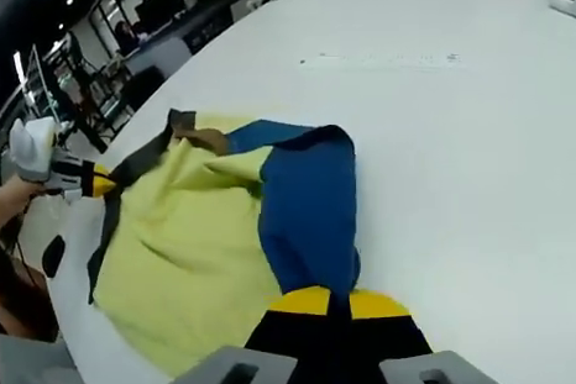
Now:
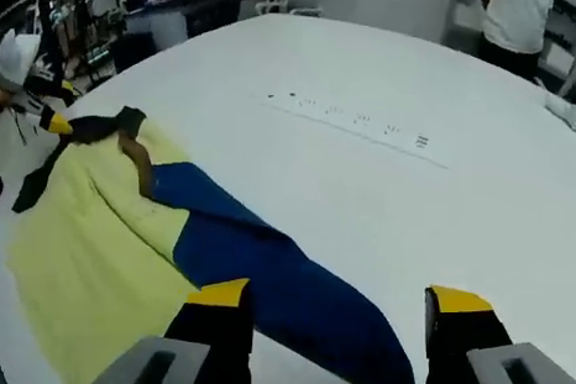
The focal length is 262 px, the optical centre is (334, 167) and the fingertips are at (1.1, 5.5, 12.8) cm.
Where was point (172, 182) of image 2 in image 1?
[249, 138]
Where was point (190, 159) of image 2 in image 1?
[261, 117]
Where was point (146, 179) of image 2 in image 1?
[223, 146]
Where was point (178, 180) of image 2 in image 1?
[254, 135]
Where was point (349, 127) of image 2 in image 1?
[386, 65]
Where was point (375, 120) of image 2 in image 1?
[407, 55]
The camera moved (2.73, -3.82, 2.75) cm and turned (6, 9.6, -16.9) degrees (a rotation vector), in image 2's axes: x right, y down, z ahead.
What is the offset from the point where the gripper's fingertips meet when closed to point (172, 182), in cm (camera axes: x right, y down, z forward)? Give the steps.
Same point in image 1: (249, 138)
Lens distortion: too large to triangulate
Depth: about 22.9 cm
Right of the camera: about -16.5 cm
Down from the camera: about 1.5 cm
Offset = (right, down, depth) - fingertips = (-16.5, 1.5, 22.9) - (1.1, 5.5, 12.8) = (-17.6, -4.0, 10.1) cm
If I closed now, would that point be between the fingertips? no
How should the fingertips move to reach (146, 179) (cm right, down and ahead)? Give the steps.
Same point in image 1: (223, 146)
Lens distortion: too large to triangulate
Depth: about 22.5 cm
Right of the camera: about -19.9 cm
Down from the camera: about 1.3 cm
Offset = (right, down, depth) - fingertips = (-19.9, 1.3, 22.5) - (1.1, 5.5, 12.8) = (-21.0, -4.2, 9.7) cm
If I closed now, would that point be between the fingertips? no
